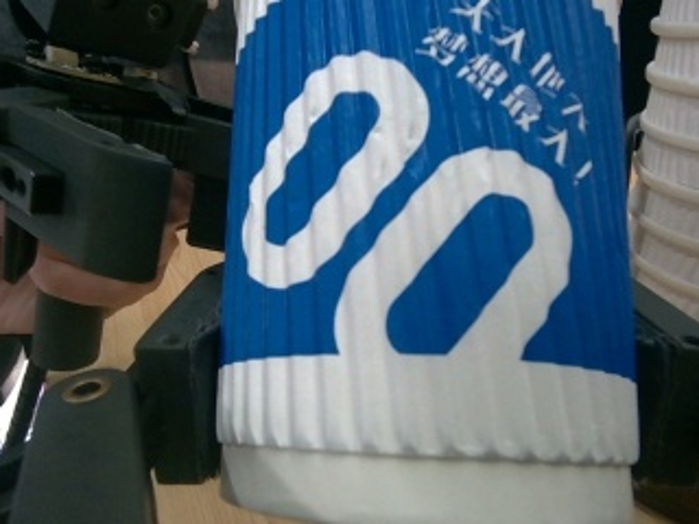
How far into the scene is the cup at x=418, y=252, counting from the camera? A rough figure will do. about 5 cm
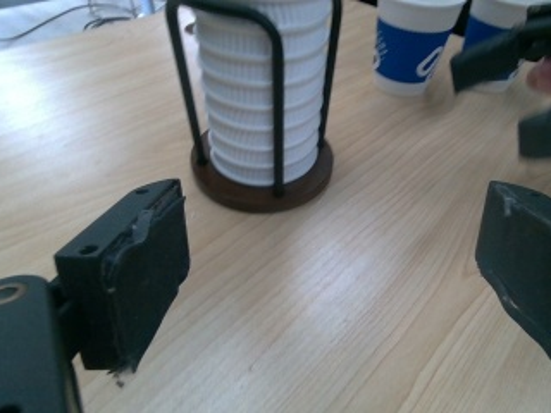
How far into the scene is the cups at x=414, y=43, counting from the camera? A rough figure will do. about 33 cm
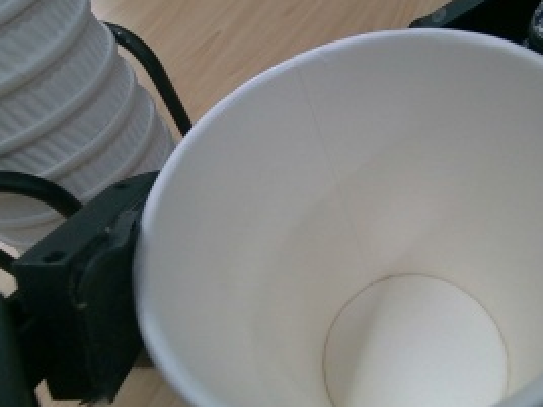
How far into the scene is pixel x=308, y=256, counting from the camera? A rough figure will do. about 11 cm
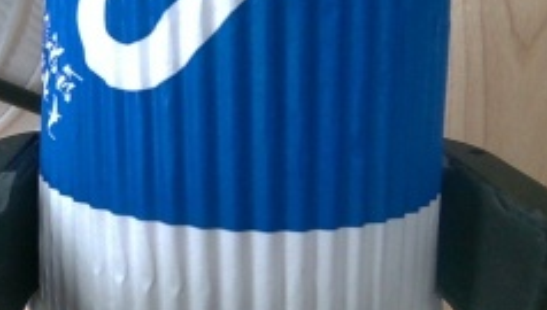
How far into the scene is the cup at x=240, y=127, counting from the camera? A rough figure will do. about 5 cm
